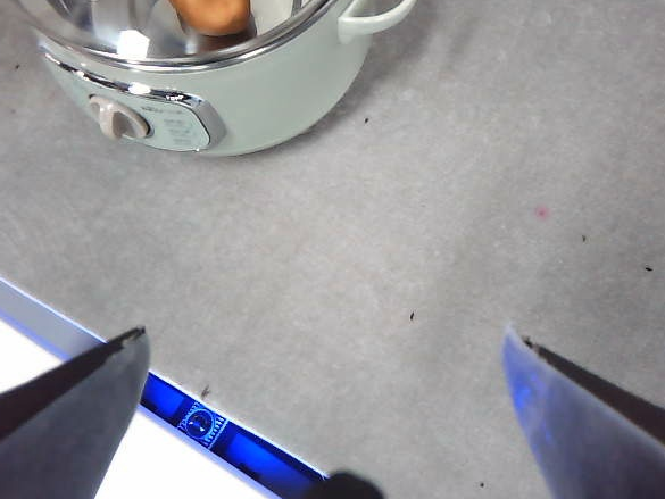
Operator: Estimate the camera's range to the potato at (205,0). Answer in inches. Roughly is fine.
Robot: Depth: 13 in.
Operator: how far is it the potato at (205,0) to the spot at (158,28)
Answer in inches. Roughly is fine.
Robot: Somewhere around 3 in.
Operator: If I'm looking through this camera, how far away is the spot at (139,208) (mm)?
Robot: Estimated at 413 mm.
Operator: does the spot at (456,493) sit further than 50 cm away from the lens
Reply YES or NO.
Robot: NO
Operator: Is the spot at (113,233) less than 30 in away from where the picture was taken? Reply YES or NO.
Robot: YES
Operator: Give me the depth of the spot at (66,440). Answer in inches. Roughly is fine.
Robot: Estimated at 4 in.
